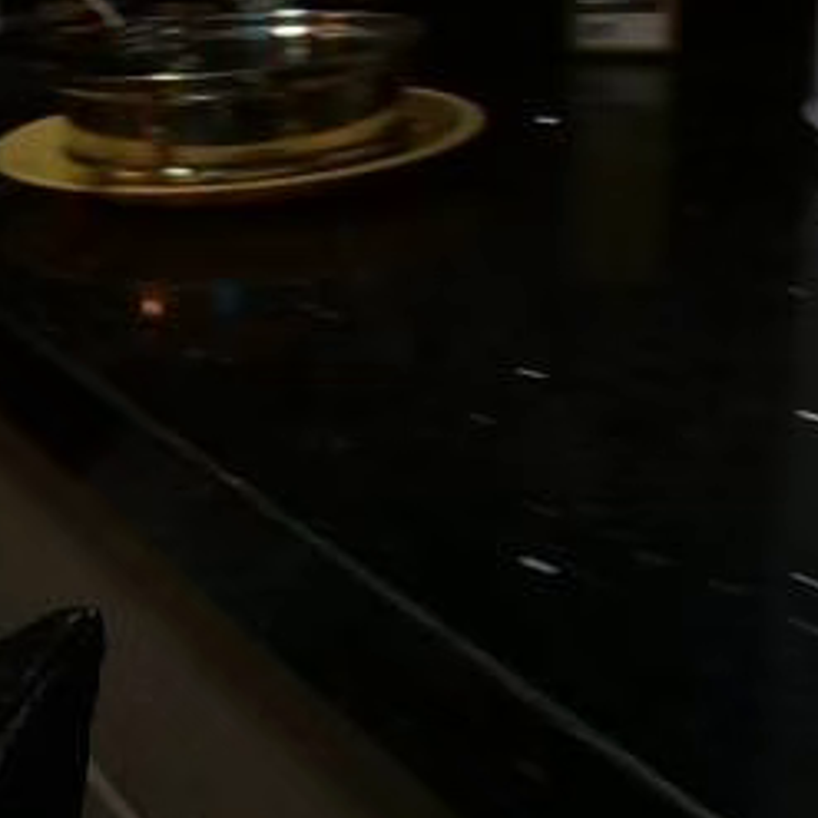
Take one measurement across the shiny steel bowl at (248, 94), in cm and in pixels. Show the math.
Physical span ≈ 13.1 cm
Edge pixels: (64, 110), (401, 82)
Apparent span = √((401 − 64)² + (110 − 82)²) = 338 px
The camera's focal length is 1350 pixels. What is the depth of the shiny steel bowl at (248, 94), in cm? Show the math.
Distance = focal length × physical span ÷ apparent span = 1350 × 13.1 ÷ 338 = 52.3 cm
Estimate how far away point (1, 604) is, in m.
0.614
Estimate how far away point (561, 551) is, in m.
0.263
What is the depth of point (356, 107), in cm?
52.0
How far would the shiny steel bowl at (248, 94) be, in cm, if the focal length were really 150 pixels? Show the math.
Distance = focal length × physical span ÷ apparent span = 150 × 13.1 ÷ 338 = 5.8 cm
